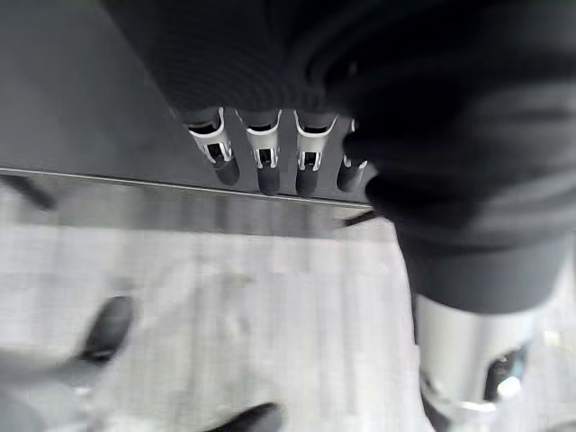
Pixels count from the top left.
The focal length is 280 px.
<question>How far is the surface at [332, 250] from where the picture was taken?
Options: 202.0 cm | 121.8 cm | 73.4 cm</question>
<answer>73.4 cm</answer>
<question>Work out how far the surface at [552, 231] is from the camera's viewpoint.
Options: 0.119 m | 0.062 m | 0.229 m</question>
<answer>0.062 m</answer>
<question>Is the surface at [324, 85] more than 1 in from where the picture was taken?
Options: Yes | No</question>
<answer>Yes</answer>
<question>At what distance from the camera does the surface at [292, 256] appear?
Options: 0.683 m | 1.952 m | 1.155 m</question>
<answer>0.683 m</answer>
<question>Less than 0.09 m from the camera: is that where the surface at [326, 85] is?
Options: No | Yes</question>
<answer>Yes</answer>
